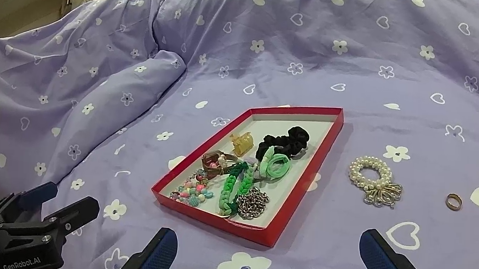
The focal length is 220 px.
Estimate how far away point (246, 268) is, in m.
0.166
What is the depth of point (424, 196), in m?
0.210
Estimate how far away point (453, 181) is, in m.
0.209
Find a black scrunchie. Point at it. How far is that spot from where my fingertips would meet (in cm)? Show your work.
Where the fingertips would meet: pixel (268, 227), depth ≈ 12.9 cm
Black scrunchie: pixel (290, 144), depth ≈ 32.1 cm
Ahead = object depth - fingertip depth = 32.1 - 12.9 = 19.2 cm
Right of the fingertips ≈ 3.5 cm
Down from the fingertips ≈ -6.9 cm
Total distance = √(ahead² + right² + down²) = √(19.2² + 3.5² + (-6.9)²) = 20.7 cm
